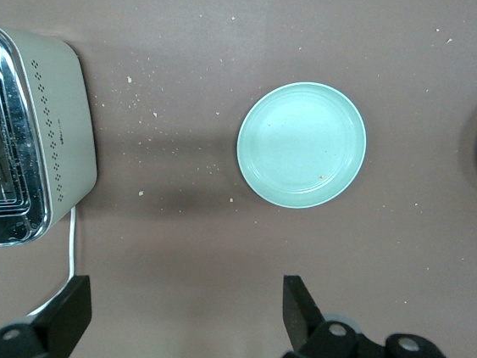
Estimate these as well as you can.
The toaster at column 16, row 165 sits 27.8 cm from the gripper's fingertips.
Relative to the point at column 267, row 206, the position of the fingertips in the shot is lower.
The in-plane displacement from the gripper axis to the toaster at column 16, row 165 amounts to 19.7 cm to the left and 3.8 cm up.
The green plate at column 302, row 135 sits 40.3 cm from the gripper's fingertips.
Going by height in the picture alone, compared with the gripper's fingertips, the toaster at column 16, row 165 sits higher.
